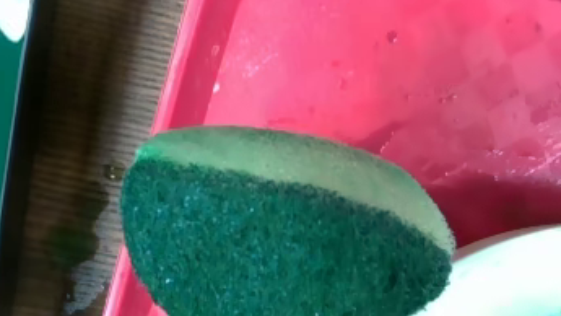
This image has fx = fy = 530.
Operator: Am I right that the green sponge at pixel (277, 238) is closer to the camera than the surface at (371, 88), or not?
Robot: Yep
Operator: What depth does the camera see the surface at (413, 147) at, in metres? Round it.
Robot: I'd say 0.17 metres.
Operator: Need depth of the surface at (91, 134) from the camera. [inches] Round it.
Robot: It's 6 inches away.
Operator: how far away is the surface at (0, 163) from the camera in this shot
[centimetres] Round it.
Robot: Close to 16 centimetres.
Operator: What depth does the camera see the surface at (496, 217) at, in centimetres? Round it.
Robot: That's 18 centimetres.
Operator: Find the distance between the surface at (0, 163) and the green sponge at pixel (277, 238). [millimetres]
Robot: 119 millimetres or so.
